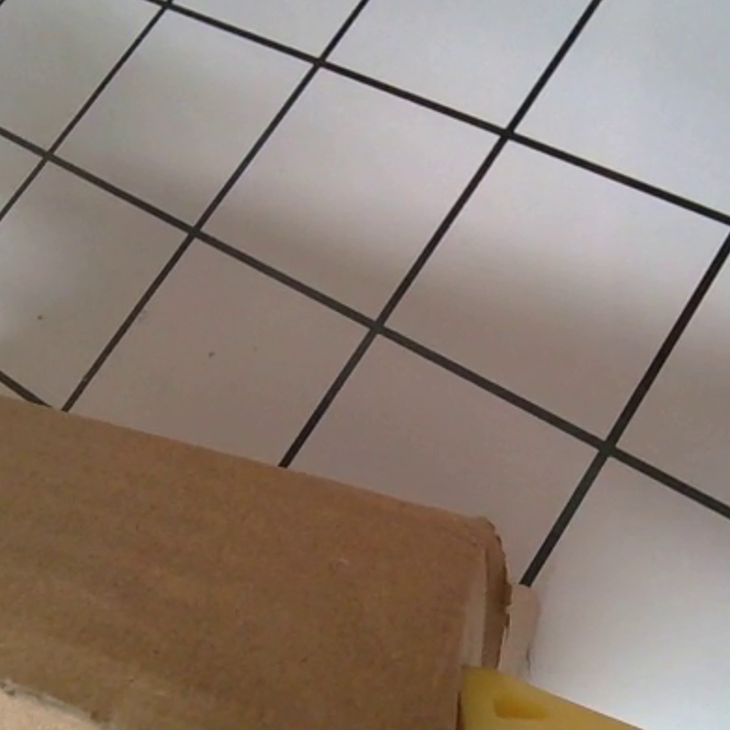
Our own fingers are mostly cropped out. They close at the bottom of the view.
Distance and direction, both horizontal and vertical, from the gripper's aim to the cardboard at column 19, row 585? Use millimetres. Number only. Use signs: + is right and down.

(-45, -17)

